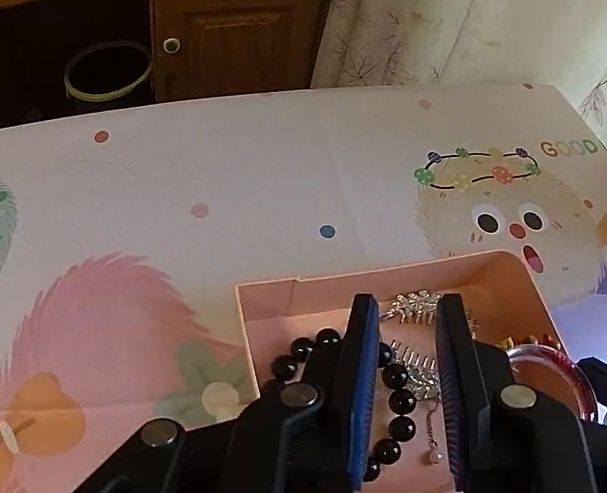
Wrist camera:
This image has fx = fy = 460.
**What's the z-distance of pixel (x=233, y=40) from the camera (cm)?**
approx. 83.7 cm

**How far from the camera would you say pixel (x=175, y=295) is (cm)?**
approx. 28.3 cm

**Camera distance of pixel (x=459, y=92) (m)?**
approx. 0.430 m

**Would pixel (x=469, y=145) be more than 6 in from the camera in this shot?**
yep

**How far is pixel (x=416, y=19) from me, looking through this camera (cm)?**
approx. 54.6 cm

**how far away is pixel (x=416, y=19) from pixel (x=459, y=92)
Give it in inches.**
approx. 7.4 in

